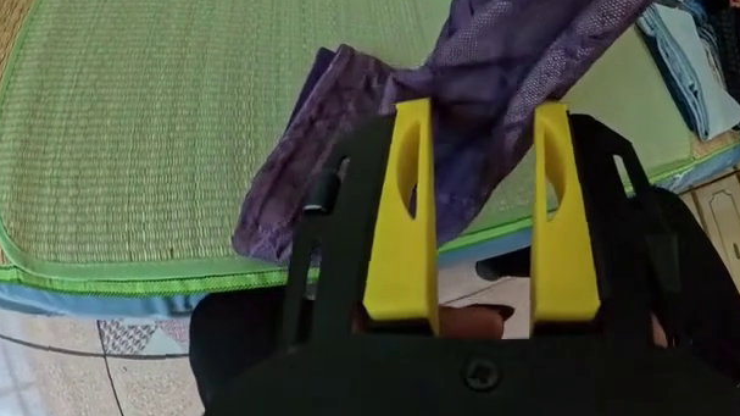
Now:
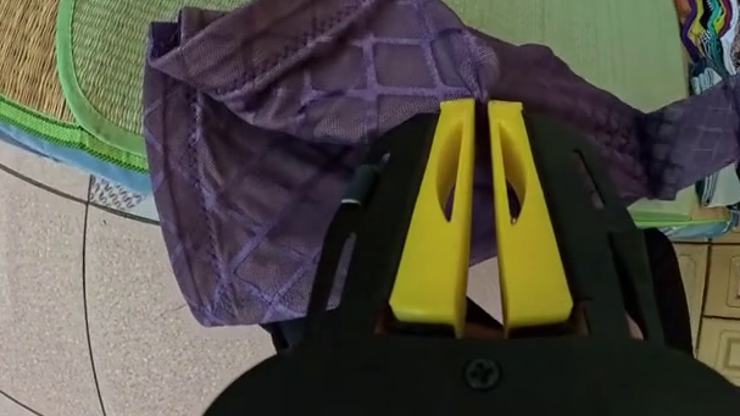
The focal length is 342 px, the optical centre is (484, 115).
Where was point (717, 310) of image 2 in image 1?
out of view
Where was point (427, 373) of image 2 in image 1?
on the gripper
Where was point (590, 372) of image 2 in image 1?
on the gripper
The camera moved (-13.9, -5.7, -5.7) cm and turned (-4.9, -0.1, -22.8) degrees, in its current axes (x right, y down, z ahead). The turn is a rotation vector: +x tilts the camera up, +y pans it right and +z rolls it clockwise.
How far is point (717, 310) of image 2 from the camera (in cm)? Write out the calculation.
Match in image 1: out of view, so can't triangulate
Depth by eye ≈ 177.1 cm
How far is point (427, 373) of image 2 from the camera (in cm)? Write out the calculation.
Match in image 1: it moves with the camera, so can't triangulate
Depth by eye ≈ 4.8 cm
